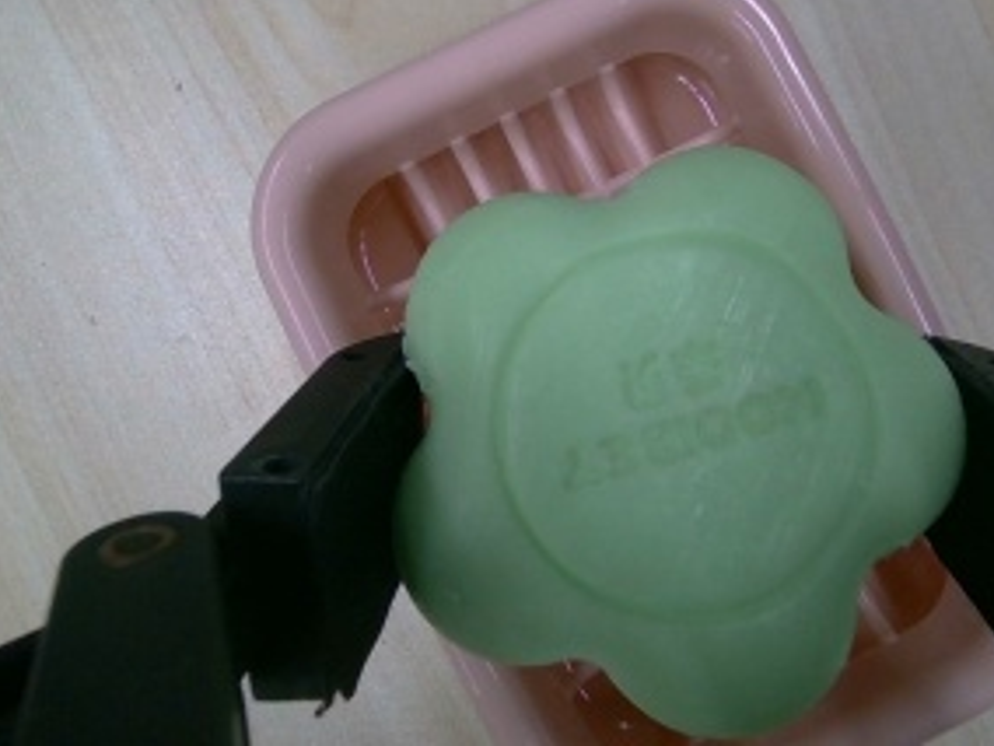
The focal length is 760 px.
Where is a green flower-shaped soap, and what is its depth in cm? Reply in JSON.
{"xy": [691, 450], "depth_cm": 7.1}
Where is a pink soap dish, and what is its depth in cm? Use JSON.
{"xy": [645, 68], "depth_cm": 11.5}
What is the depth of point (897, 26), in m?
0.144
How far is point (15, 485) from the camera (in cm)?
13.9
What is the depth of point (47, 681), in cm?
5.0
